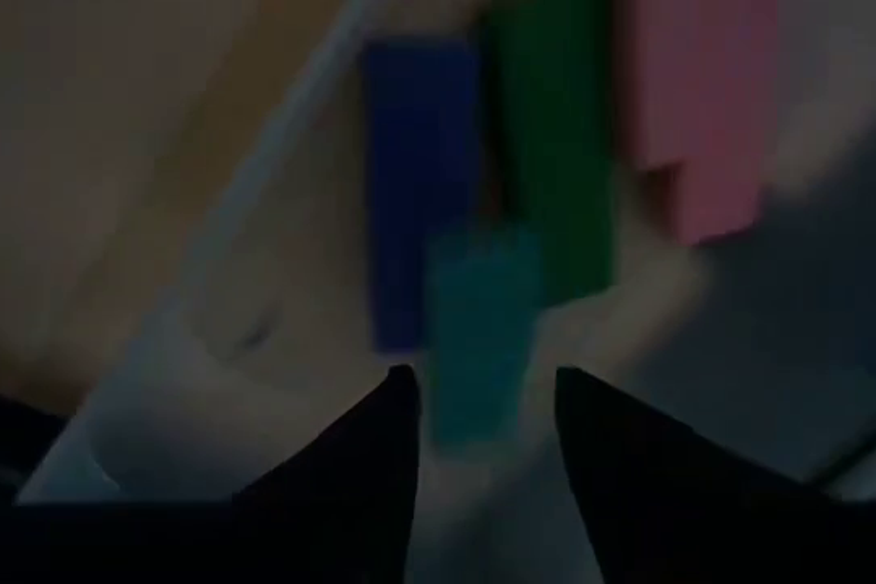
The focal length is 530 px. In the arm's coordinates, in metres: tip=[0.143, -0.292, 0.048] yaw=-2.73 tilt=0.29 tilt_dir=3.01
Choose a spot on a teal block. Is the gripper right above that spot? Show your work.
Teal block: at (482, 333)
Going straight down, the gripper lands at: (464, 335)
Offset right in the picture ≈ 0.005 m
Offset up in the picture ≈ 0.000 m
Picture right, in the arm's axes = (cos(yaw), sin(yaw)) = (cos(-2.73), sin(-2.73)) = (-0.916, -0.400)
Picture up, in the arm's axes = (-sin(yaw), cos(yaw)) = (0.400, -0.916)
Move = offset right × picture right + offset up × picture up = 0.005 × (-0.916, -0.400) + 0.000 × (0.400, -0.916) = (-0.005, -0.002) m
Goal = tip + move = (0.143, -0.292) + (-0.005, -0.002) = (0.138, -0.294) m
Length of the move = √((-0.005)² + (-0.002)²) = 0.005 m
Lined up (within 0.02 m)? 0.005 < 0.02, so yes
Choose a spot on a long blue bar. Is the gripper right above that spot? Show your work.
Long blue bar: at (416, 195)
Going straight down, the gripper lands at: (464, 335)
Offset right in the picture ≈ -0.007 m
Offset up in the picture ≈ 0.031 m
Picture right, in the arm's axes = (cos(yaw), sin(yaw)) = (cos(-2.73), sin(-2.73)) = (-0.916, -0.400)
Picture up, in the arm's axes = (-sin(yaw), cos(yaw)) = (0.400, -0.916)
Move = offset right × picture right + offset up × picture up = -0.007 × (-0.916, -0.400) + 0.031 × (0.400, -0.916) = (0.019, -0.026) m
Goal = tip + move = (0.143, -0.292) + (0.019, -0.026) = (0.162, -0.318) m
Length of the move = √(0.019² + (-0.026)²) = 0.032 m
Lined up (within 0.02 m)? 0.032 ≥ 0.02, so no
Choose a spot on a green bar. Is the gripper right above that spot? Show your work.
Green bar: at (553, 146)
Going straight down, the gripper lands at: (464, 335)
Offset right in the picture ≈ 0.025 m
Offset up in the picture ≈ 0.042 m
Picture right, in the arm's axes = (cos(yaw), sin(yaw)) = (cos(-2.73), sin(-2.73)) = (-0.916, -0.400)
Picture up, in the arm's axes = (-sin(yaw), cos(yaw)) = (0.400, -0.916)
Move = offset right × picture right + offset up × picture up = 0.025 × (-0.916, -0.400) + 0.042 × (0.400, -0.916) = (-0.006, -0.048) m
Goal = tip + move = (0.143, -0.292) + (-0.006, -0.048) = (0.137, -0.340) m
Length of the move = √((-0.006)² + (-0.048)²) = 0.048 m
Lined up (within 0.02 m)? 0.048 ≥ 0.02, so no
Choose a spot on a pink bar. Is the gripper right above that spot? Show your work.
Pink bar: at (699, 114)
Going straight down, the gripper lands at: (464, 335)
Offset right in the picture ≈ 0.055 m
Offset up in the picture ≈ 0.049 m
Picture right, in the arm's axes = (cos(yaw), sin(yaw)) = (cos(-2.73), sin(-2.73)) = (-0.916, -0.400)
Picture up, in the arm's axes = (-sin(yaw), cos(yaw)) = (0.400, -0.916)
Move = offset right × picture right + offset up × picture up = 0.055 × (-0.916, -0.400) + 0.049 × (0.400, -0.916) = (-0.031, -0.067) m
Goal = tip + move = (0.143, -0.292) + (-0.031, -0.067) = (0.112, -0.359) m
Length of the move = √((-0.031)² + (-0.067)²) = 0.074 m
Lined up (within 0.02 m)? 0.074 ≥ 0.02, so no
